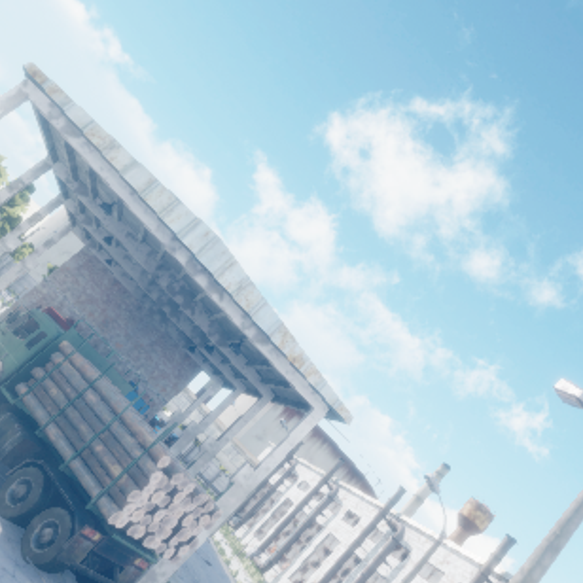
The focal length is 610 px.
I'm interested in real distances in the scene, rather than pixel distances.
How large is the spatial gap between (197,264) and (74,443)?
21.7ft

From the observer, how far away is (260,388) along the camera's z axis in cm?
2617

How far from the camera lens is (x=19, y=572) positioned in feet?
40.6

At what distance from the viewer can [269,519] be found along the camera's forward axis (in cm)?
6404

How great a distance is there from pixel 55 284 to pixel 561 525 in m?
33.9

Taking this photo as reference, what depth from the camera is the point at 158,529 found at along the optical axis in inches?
551

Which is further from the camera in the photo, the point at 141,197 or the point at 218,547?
the point at 218,547

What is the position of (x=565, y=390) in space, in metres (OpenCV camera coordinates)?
(5.47, 2.00, 11.81)

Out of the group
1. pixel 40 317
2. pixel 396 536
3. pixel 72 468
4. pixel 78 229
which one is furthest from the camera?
pixel 396 536

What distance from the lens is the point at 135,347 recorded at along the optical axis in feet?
125

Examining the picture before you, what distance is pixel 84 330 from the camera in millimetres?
37488

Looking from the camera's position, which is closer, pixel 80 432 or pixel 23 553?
pixel 23 553

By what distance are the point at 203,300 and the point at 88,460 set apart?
1186 centimetres

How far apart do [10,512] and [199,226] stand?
9.21m

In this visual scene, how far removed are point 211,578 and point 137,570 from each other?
1838 centimetres

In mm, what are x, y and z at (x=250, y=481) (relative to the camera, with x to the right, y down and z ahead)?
(-1238, 5945, 18688)

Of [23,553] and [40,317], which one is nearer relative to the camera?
[23,553]

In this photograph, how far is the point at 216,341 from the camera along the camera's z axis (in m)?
25.9

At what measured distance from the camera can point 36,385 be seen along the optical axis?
16020mm

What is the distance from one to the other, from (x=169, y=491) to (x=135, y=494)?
97 cm

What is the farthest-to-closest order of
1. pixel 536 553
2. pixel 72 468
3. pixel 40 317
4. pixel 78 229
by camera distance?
pixel 78 229
pixel 40 317
pixel 72 468
pixel 536 553

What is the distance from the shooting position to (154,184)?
18.4m

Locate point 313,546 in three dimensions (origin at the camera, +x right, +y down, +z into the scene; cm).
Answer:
(197, 2229, 5203)
